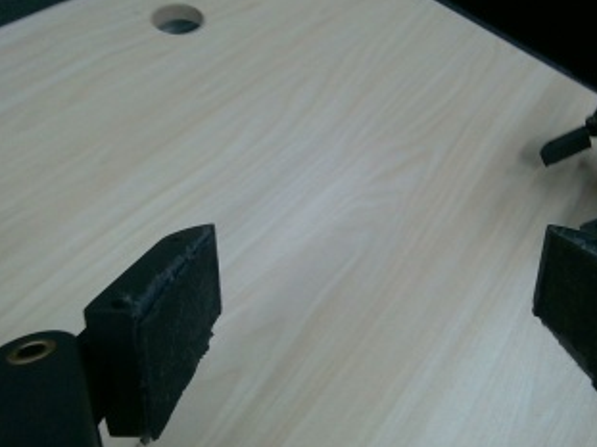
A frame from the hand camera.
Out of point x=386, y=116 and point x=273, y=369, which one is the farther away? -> Comparing how far point x=386, y=116 and point x=273, y=369 are from the camera, the farther is point x=386, y=116.
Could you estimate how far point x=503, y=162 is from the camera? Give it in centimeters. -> By my estimate, point x=503, y=162 is 36.0cm from the camera.
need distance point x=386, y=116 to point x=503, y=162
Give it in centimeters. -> The estimated distance from point x=503, y=162 to point x=386, y=116 is 11.4cm.
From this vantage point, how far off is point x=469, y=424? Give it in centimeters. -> Point x=469, y=424 appears at a camera distance of 24.8cm.
